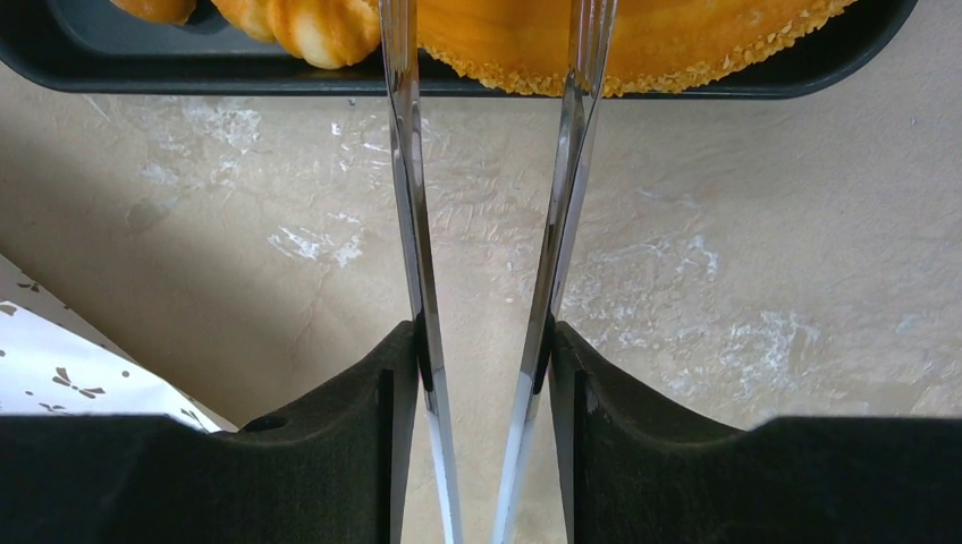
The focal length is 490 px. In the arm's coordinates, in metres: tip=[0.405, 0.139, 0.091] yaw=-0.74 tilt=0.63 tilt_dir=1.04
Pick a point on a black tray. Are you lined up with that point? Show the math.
Black tray: at (75, 44)
Where the gripper would land, going straight down: (512, 267)
Error right in the image ≈ -0.186 m
Error up in the image ≈ 0.096 m
Image right, in the arm's axes = (cos(yaw), sin(yaw)) = (cos(-0.74), sin(-0.74)) = (0.738, -0.674)
Image up, in the arm's axes = (-sin(yaw), cos(yaw)) = (0.674, 0.738)
Move = error right × image right + error up × image up = -0.186 × (0.738, -0.674) + 0.096 × (0.674, 0.738) = (-0.073, 0.196) m
New position = tip + move = (0.405, 0.139) + (-0.073, 0.196) = (0.332, 0.335) m
Distance to move = √((-0.073)² + 0.196²) = 0.209 m
Lined up (within 0.02 m)? 0.209 ≥ 0.02, so no
